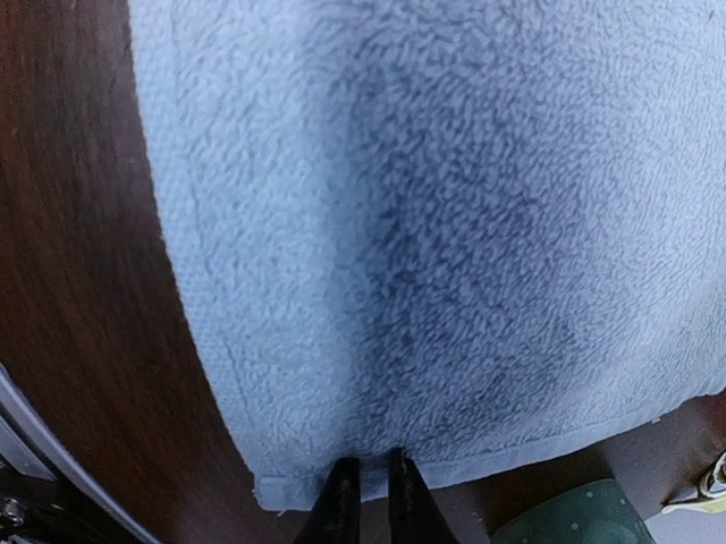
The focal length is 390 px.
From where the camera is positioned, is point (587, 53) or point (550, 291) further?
point (550, 291)

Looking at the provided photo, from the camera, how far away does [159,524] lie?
4.37 inches

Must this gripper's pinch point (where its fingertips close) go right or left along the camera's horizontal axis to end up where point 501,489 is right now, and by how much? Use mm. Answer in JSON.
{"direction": "right", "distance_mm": 47}

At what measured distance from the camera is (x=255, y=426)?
0.074 m

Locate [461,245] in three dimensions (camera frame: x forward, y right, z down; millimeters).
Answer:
(62, 15, -4)

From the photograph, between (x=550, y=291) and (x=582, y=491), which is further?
(x=582, y=491)

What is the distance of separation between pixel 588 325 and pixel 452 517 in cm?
10.0

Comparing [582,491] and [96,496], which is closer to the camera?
[96,496]

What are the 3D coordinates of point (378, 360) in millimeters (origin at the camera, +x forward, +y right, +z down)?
(70, 2, 17)

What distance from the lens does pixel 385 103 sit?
4.8 centimetres

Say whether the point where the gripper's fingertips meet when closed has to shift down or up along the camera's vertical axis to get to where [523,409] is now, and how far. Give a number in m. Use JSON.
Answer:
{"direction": "up", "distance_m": 0.020}

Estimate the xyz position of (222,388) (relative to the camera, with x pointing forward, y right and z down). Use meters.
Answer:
(0.068, -0.028, 0.023)

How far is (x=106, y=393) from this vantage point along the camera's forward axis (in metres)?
0.070

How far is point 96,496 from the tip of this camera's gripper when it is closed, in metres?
0.104

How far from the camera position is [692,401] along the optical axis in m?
0.118

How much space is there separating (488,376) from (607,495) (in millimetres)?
127

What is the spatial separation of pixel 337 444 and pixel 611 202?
7.7 cm

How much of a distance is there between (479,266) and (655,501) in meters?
0.354

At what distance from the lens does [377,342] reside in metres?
0.068

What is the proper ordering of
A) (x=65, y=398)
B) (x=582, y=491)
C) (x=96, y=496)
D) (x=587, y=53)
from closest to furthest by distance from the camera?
(x=587, y=53)
(x=65, y=398)
(x=96, y=496)
(x=582, y=491)

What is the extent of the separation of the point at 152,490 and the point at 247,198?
105 millimetres

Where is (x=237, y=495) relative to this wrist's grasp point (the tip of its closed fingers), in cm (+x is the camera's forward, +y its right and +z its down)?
(0.7, -4.2, 1.4)

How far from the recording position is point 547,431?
95mm

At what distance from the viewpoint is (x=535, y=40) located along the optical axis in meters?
0.046

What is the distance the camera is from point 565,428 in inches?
3.80

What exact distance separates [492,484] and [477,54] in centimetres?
12.7

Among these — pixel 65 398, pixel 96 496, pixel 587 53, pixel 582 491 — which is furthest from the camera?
pixel 582 491
